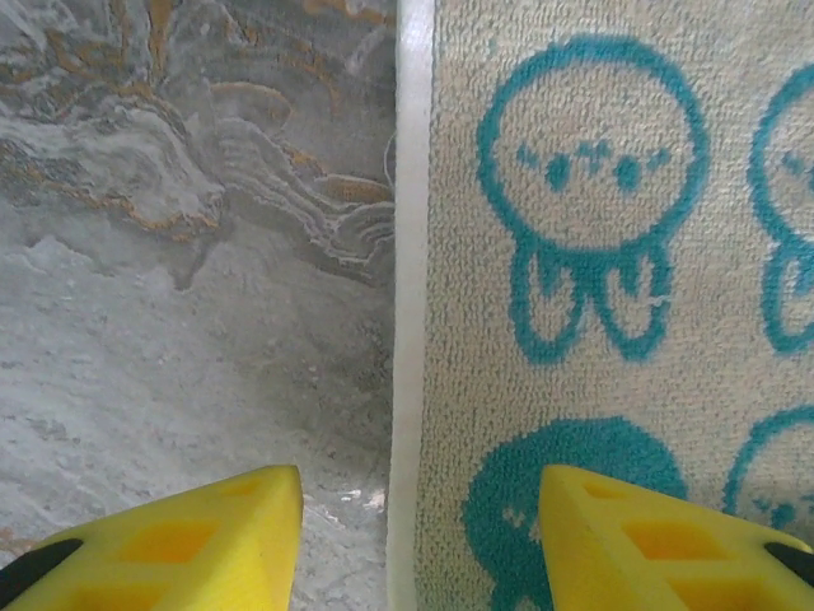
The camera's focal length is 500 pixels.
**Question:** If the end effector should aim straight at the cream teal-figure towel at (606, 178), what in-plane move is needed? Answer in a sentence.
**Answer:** To line the gripper up with the cream teal-figure towel, it should move 4 cm to the right and 5 cm up.

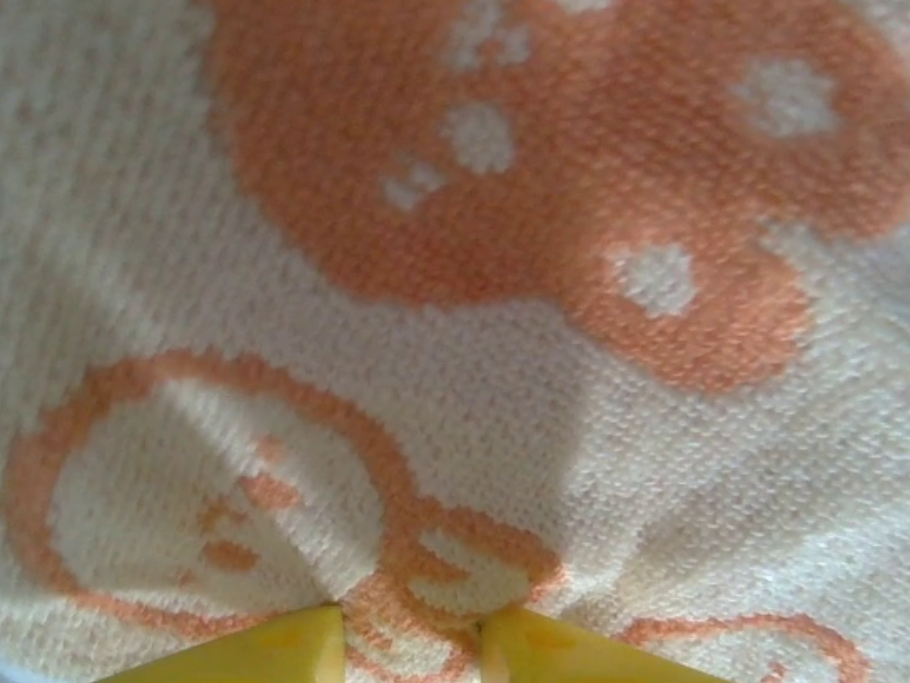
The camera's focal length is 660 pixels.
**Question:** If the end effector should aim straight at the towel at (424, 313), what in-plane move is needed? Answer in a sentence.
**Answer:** To line the gripper up with the towel, it should move 0 cm to the right and 5 cm up.

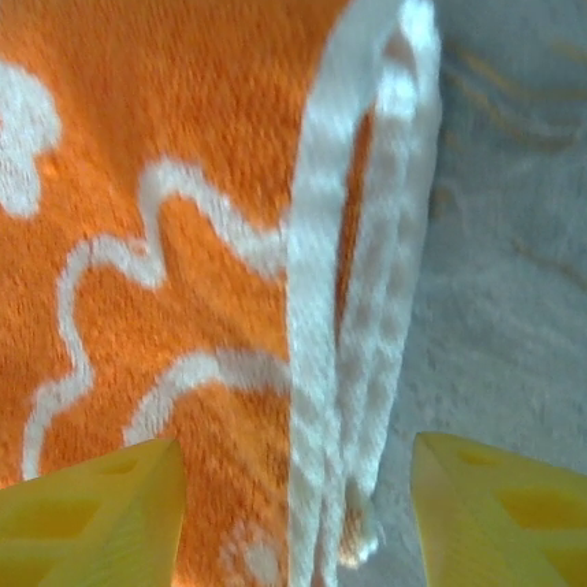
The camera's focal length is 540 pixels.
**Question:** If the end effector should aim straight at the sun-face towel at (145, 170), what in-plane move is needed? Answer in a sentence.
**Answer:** To line the gripper up with the sun-face towel, it should move 2 cm to the left and 5 cm up.

